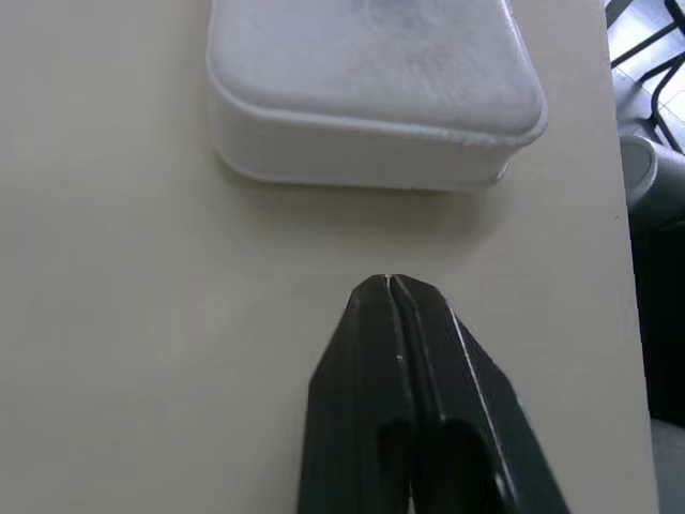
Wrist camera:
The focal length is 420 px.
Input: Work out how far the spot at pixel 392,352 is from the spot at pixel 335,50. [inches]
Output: 3 in
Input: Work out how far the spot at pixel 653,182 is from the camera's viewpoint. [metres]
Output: 0.30 m
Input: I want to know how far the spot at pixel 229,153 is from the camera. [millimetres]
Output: 103 mm
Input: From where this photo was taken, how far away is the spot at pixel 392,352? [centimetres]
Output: 6 cm
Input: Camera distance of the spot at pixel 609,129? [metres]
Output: 0.16 m
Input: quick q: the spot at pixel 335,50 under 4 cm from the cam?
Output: no
